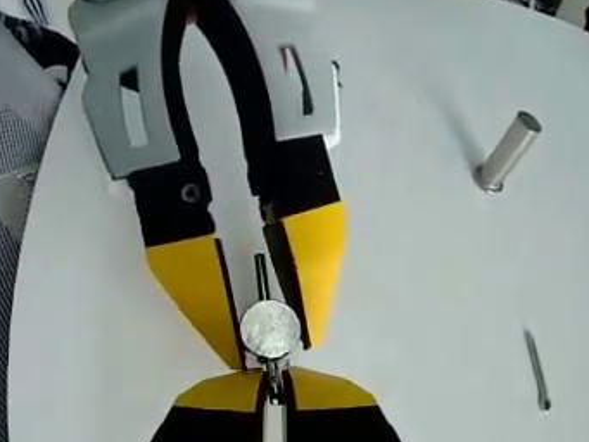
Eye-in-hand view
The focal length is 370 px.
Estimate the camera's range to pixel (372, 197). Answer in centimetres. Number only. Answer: 22.8
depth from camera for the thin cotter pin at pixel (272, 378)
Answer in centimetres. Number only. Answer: 10.7
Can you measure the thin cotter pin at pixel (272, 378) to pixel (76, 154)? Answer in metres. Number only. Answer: 0.208
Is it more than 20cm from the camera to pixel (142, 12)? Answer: no
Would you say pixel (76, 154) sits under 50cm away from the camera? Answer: yes
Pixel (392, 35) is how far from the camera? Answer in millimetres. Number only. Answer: 352
